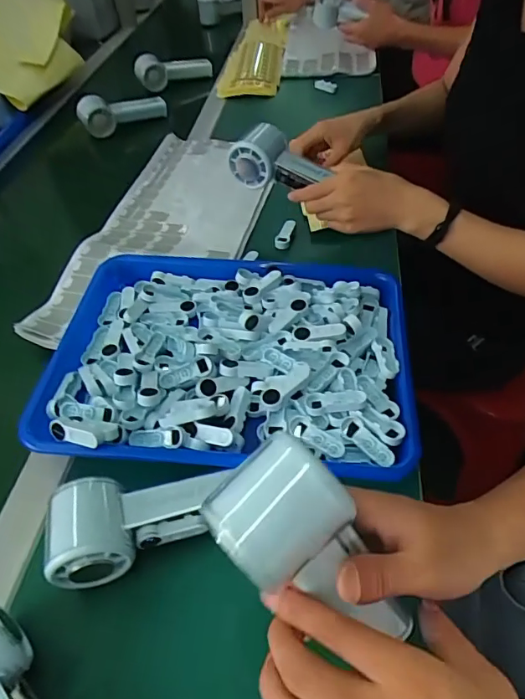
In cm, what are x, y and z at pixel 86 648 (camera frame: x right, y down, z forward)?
(-11.9, 20.2, 32.4)

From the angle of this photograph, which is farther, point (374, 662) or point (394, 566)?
point (394, 566)

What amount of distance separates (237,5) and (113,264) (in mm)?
887

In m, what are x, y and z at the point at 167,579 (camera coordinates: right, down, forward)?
(-0.071, 0.171, 0.355)

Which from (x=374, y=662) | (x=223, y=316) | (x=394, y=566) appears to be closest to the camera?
(x=374, y=662)

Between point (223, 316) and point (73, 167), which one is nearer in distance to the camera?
point (223, 316)

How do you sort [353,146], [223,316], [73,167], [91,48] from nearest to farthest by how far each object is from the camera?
1. [223,316]
2. [353,146]
3. [73,167]
4. [91,48]

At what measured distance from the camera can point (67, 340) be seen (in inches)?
18.96

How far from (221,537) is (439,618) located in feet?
0.435

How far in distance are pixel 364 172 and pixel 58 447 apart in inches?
15.94

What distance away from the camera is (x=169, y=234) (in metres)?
0.614

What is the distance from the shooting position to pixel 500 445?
836 mm

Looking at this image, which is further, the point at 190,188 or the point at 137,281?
the point at 190,188

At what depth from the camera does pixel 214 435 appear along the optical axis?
0.392m

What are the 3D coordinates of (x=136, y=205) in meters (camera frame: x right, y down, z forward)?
(-0.174, -0.199, 0.658)

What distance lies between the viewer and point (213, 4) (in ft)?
3.509

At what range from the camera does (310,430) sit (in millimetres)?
399

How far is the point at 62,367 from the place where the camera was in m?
0.461

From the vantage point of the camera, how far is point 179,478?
14.55 inches

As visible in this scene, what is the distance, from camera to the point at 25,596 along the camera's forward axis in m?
0.334

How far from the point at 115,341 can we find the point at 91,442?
12.5 cm

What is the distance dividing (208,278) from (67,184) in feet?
1.712

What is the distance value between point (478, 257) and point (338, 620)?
40.1 cm
